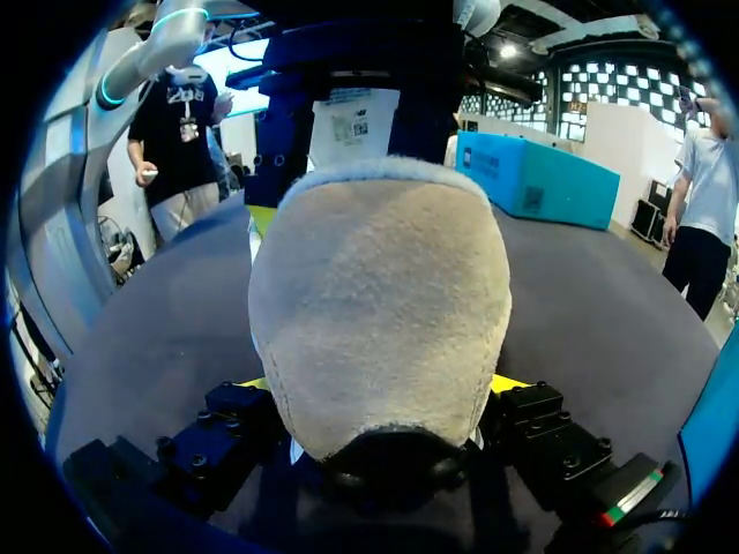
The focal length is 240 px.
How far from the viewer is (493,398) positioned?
7.6 cm

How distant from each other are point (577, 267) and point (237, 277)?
0.408m

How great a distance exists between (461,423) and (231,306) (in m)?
0.207

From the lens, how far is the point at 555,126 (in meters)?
3.769

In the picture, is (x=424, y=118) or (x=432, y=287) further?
(x=424, y=118)

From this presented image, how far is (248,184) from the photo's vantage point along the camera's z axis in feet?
0.297

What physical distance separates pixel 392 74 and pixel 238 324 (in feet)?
0.634

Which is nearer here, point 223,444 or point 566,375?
point 223,444

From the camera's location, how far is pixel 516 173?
0.335 metres

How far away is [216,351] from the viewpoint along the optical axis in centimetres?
14.4

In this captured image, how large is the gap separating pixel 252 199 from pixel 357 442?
0.337 ft

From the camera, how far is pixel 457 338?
0.053 metres

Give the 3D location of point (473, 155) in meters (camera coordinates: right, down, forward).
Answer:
(0.212, -0.309, 0.498)

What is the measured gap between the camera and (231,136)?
9.806 feet

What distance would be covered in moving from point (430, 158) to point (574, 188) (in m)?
0.442

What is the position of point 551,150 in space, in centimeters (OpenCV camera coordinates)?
(28.0, -22.5, 29.4)

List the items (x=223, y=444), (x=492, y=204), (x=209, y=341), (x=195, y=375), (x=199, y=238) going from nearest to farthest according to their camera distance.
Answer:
(x=223, y=444)
(x=195, y=375)
(x=209, y=341)
(x=199, y=238)
(x=492, y=204)

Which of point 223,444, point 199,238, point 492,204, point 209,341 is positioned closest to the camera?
point 223,444

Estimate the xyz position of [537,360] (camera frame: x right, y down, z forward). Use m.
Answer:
(0.107, 0.054, 0.141)

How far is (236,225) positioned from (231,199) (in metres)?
0.258

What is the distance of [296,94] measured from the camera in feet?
0.231

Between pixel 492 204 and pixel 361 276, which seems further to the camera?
pixel 492 204

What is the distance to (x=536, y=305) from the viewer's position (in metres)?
0.188
